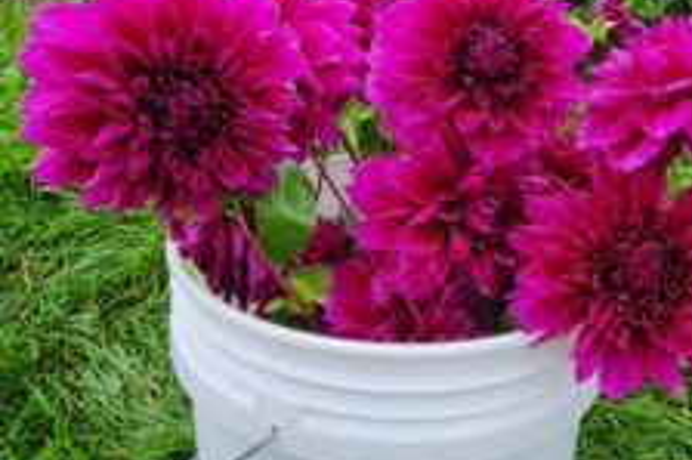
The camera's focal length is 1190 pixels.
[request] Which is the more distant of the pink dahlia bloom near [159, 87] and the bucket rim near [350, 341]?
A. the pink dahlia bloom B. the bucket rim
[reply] B
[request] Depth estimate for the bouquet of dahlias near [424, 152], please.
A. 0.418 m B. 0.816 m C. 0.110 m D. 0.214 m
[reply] B
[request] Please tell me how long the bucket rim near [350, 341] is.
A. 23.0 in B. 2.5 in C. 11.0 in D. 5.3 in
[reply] C
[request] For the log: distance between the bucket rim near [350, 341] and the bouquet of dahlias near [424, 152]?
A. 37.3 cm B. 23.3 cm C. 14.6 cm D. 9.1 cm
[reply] C
